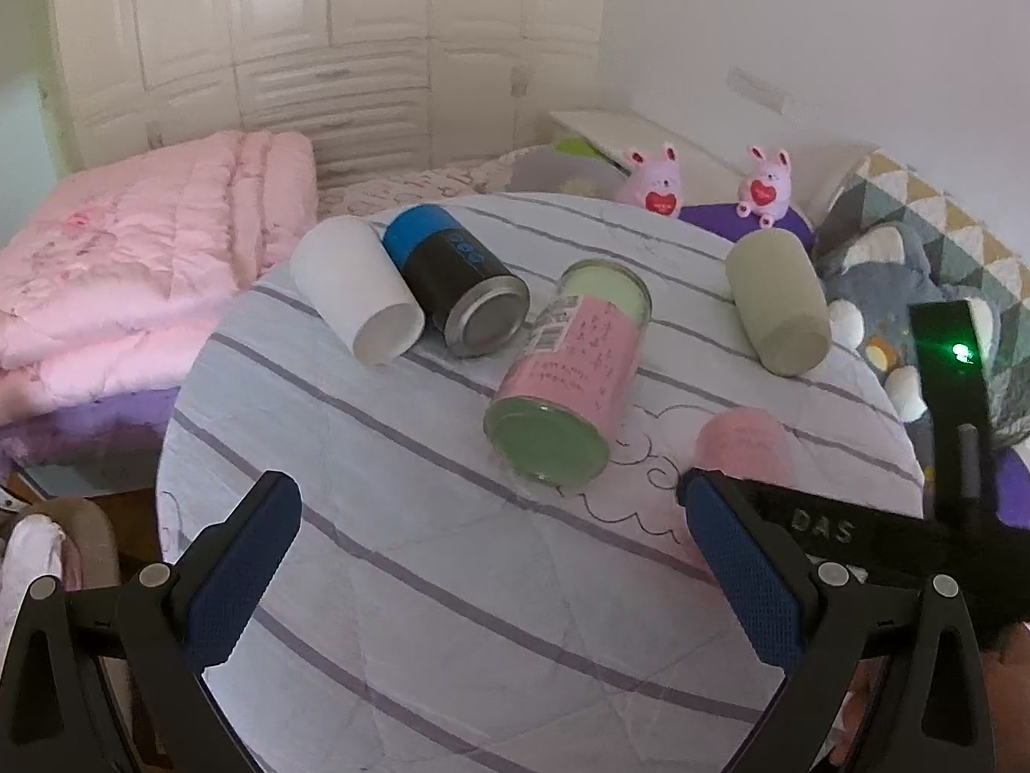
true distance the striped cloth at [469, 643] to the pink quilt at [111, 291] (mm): 792
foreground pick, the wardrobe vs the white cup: white cup
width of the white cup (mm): 57
